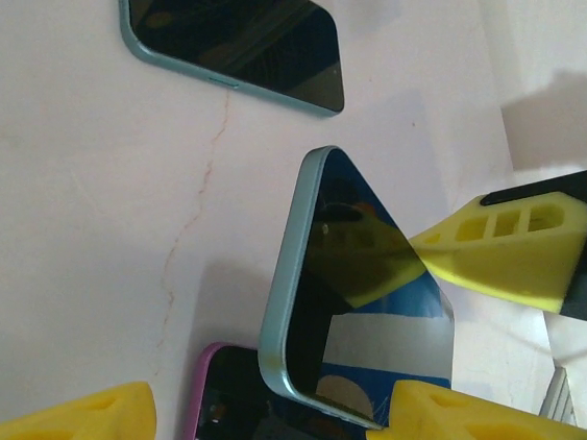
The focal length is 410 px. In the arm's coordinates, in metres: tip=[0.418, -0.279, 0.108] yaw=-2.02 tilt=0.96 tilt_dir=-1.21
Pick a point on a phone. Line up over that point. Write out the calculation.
Phone: at (272, 49)
Going straight down, the gripper lands at: (272, 402)
Error right in the image ≈ 0.075 m
Error up in the image ≈ 0.168 m
Image right, in the arm's axes = (cos(yaw), sin(yaw)) = (cos(-2.02), sin(-2.02)) = (-0.434, -0.901)
Image up, in the arm's axes = (-sin(yaw), cos(yaw)) = (0.901, -0.434)
Move = error right × image right + error up × image up = 0.075 × (-0.434, -0.901) + 0.168 × (0.901, -0.434) = (0.119, -0.140) m
Target = tip + move = (0.418, -0.279) + (0.119, -0.140) = (0.537, -0.419) m
Distance to move = √(0.119² + (-0.140)²) = 0.184 m
Lined up before moving (within 0.02 m)? 0.184 ≥ 0.02, so no
